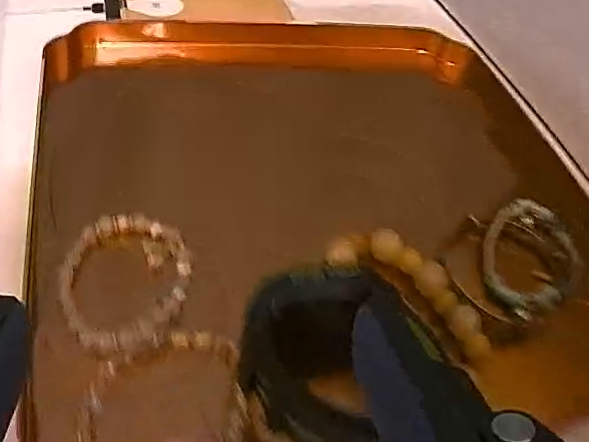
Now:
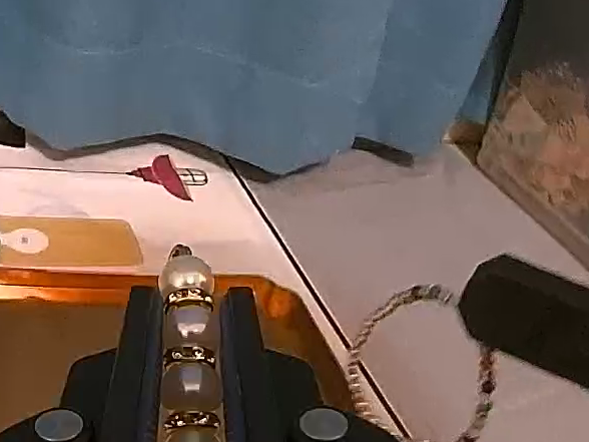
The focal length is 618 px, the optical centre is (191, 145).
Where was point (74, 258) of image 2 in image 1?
[215, 14]
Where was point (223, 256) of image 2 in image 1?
[384, 15]
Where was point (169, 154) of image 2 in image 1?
out of view
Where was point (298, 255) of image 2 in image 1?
[465, 21]
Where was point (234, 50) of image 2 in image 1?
out of view
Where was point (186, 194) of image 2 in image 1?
out of view
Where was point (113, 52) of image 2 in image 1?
out of view
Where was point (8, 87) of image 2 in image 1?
out of view
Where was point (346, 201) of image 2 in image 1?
out of view
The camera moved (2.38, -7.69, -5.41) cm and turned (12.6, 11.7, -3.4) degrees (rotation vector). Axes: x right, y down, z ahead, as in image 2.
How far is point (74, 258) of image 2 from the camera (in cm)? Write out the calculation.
Same point in image 1: (215, 14)
Lens distortion: small
With the camera's turn undone = (215, 14) rotated by (-12.6, -11.7, 3.4) degrees = (92, 149)
Shift in y = 149 - 258 = -109 px
Pixels from centre = 149 - 145 = 4 px
Depth = (focal length * move down - pixels from centre * move ahead) / shift = (618 * (-7.69) - 4 * (-5.41)) / (-109) = (-4752.42 - (-21.64)) / (-109) = -4730.78 / (-109) = 43.4 cm
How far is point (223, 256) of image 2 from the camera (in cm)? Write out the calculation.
Same point in image 1: (384, 15)
Lens distortion: too large to triangulate
Depth ≈ 48.6 cm
